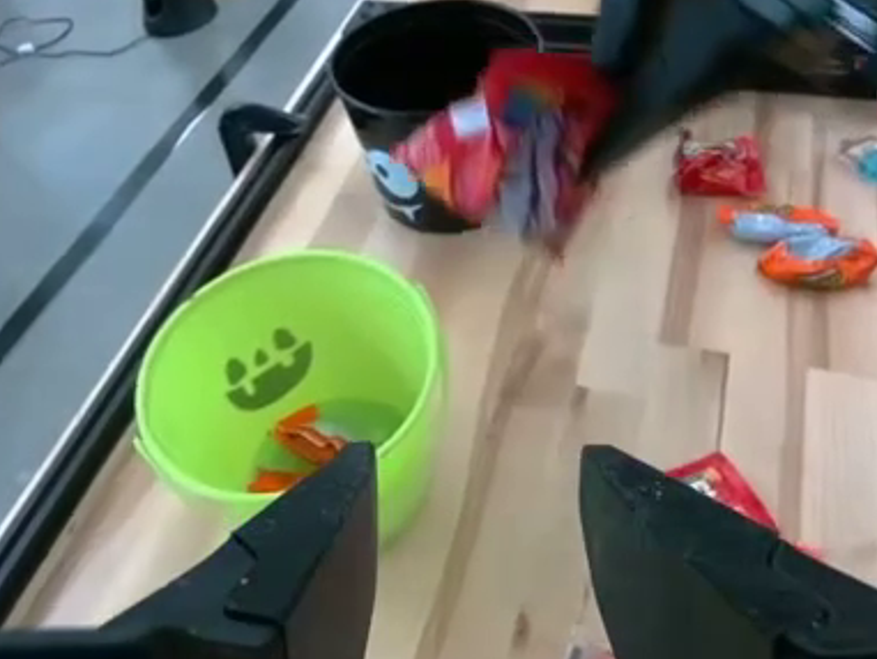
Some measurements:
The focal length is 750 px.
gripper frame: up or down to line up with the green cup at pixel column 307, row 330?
Down.
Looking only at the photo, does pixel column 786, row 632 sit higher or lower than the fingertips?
Lower.
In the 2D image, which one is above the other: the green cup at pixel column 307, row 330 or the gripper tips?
The green cup at pixel column 307, row 330.
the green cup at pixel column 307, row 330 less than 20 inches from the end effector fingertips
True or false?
True.
